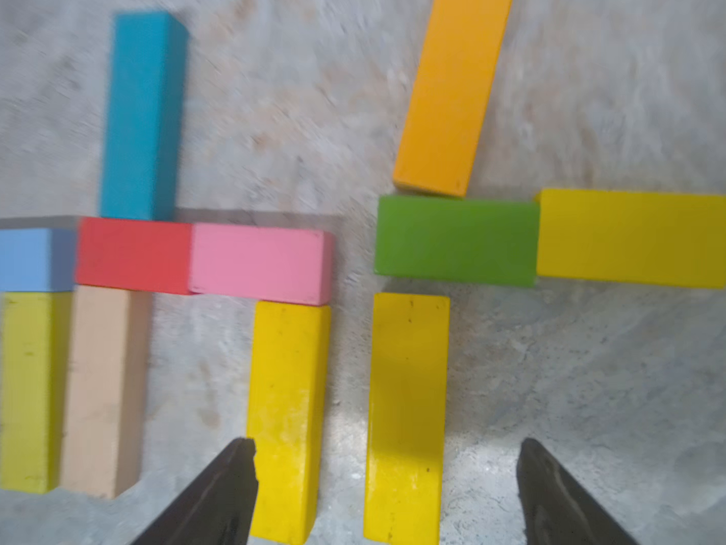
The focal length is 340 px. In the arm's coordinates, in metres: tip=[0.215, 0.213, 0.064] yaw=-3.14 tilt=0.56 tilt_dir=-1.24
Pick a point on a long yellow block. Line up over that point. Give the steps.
Long yellow block: pixel (633, 237)
Going straight down, the gripper lands at: (404, 402)
Offset right in the picture ≈ 0.081 m
Offset up in the picture ≈ 0.059 m
Picture right, in the arm's axes = (cos(yaw), sin(yaw)) = (cos(-3.14), sin(-3.14)) = (-1.000, -0.002)
Picture up, in the arm's axes = (-sin(yaw), cos(yaw)) = (0.002, -1.000)
Move = offset right × picture right + offset up × picture up = 0.081 × (-1.000, -0.002) + 0.059 × (0.002, -1.000) = (-0.081, -0.059) m
New position = tip + move = (0.215, 0.213) + (-0.081, -0.059) = (0.134, 0.154) m
Distance to move = √((-0.081)² + (-0.059)²) = 0.100 m
Lined up to begin with (within 0.02 m)? 0.100 ≥ 0.02, so no
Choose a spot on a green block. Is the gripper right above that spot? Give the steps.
Green block: pixel (470, 241)
Going straight down, the gripper lands at: (404, 402)
Offset right in the picture ≈ 0.025 m
Offset up in the picture ≈ 0.058 m
Picture right, in the arm's axes = (cos(yaw), sin(yaw)) = (cos(-3.14), sin(-3.14)) = (-1.000, -0.002)
Picture up, in the arm's axes = (-sin(yaw), cos(yaw)) = (0.002, -1.000)
Move = offset right × picture right + offset up × picture up = 0.025 × (-1.000, -0.002) + 0.058 × (0.002, -1.000) = (-0.025, -0.058) m
New position = tip + move = (0.215, 0.213) + (-0.025, -0.058) = (0.190, 0.155) m
Distance to move = √((-0.025)² + (-0.058)²) = 0.063 m
Lined up (within 0.02 m)? 0.063 ≥ 0.02, so no
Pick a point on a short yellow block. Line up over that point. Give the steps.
Short yellow block: pixel (34, 311)
Going straight down, the gripper lands at: (404, 402)
Offset right in the picture ≈ -0.179 m
Offset up in the picture ≈ 0.029 m
Picture right, in the arm's axes = (cos(yaw), sin(yaw)) = (cos(-3.14), sin(-3.14)) = (-1.000, -0.002)
Picture up, in the arm's axes = (-sin(yaw), cos(yaw)) = (0.002, -1.000)
Move = offset right × picture right + offset up × picture up = -0.179 × (-1.000, -0.002) + 0.029 × (0.002, -1.000) = (0.179, -0.029) m
New position = tip + move = (0.215, 0.213) + (0.179, -0.029) = (0.394, 0.184) m
Distance to move = √(0.179² + (-0.029)²) = 0.181 m
Lined up to begin with (within 0.02 m)? 0.181 ≥ 0.02, so no
